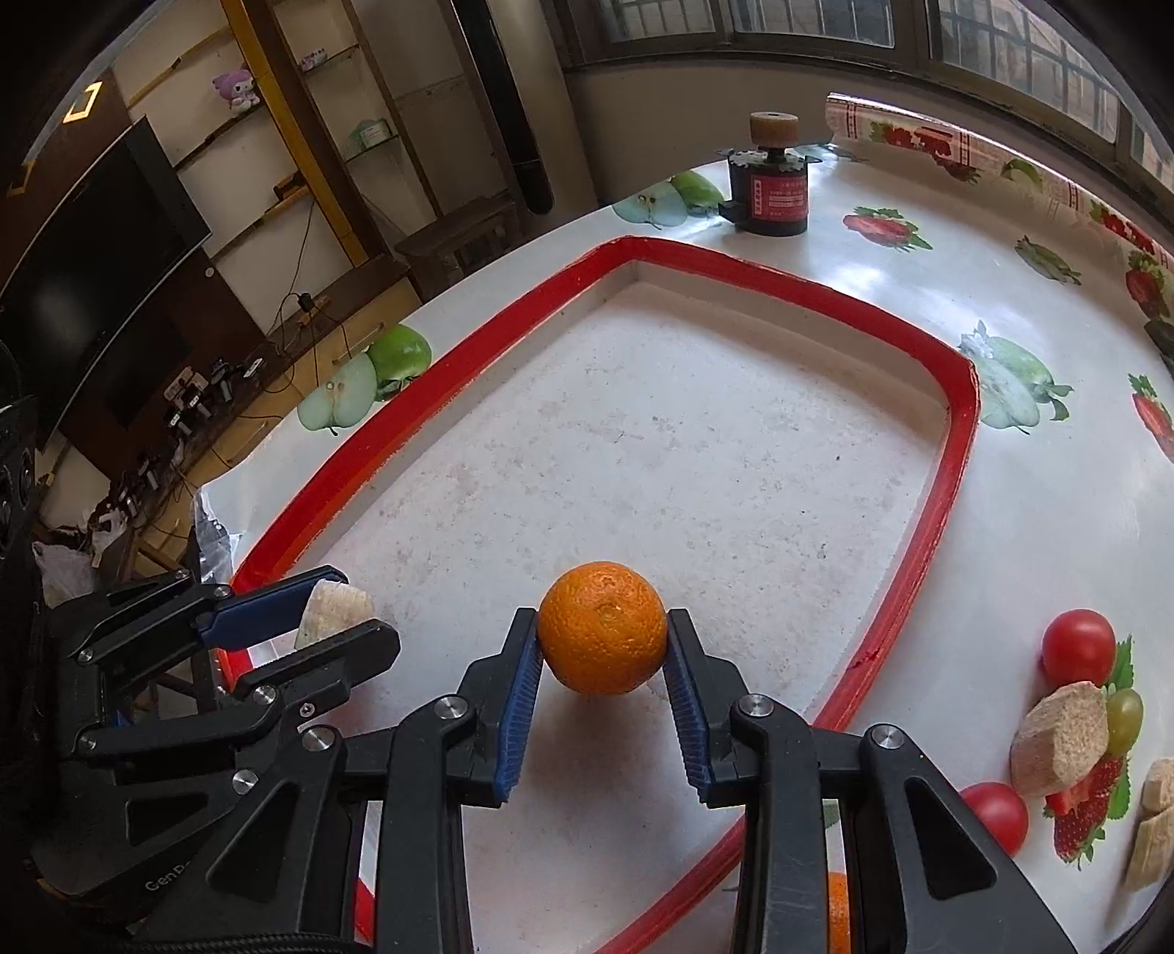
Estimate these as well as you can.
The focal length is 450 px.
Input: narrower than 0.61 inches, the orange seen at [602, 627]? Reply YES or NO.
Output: NO.
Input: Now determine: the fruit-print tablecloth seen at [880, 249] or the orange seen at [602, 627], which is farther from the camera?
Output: The fruit-print tablecloth.
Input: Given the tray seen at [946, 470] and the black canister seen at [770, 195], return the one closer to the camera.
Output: The tray.
